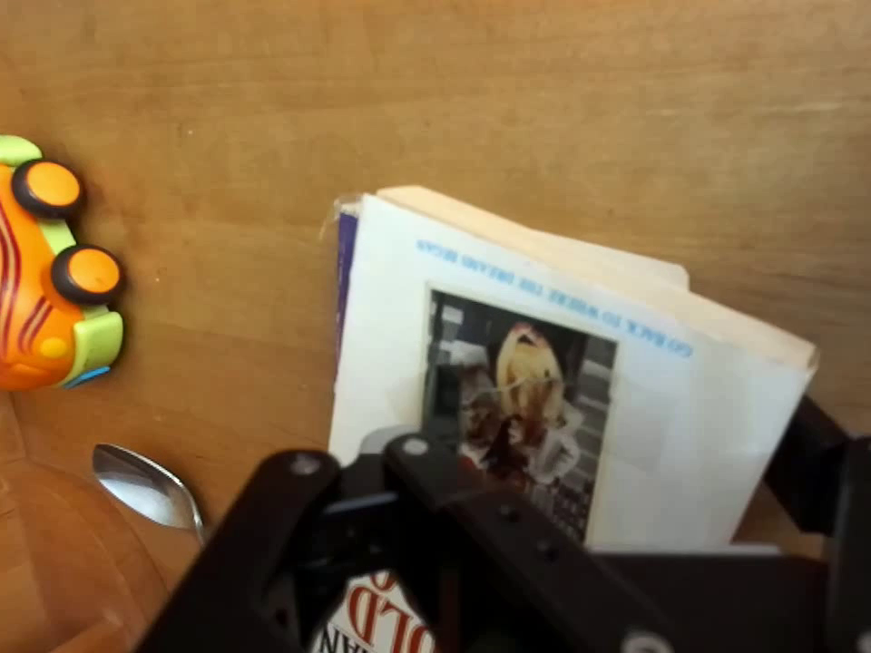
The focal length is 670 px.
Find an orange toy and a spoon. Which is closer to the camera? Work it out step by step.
Orange toy: pixel (4, 272), depth: about 28.8 cm
Spoon: pixel (145, 485), depth: about 33.4 cm
Comparison: 28.8 < 33.4
Closer: orange toy
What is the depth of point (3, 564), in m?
0.425
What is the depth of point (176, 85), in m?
0.264
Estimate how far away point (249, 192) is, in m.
0.258
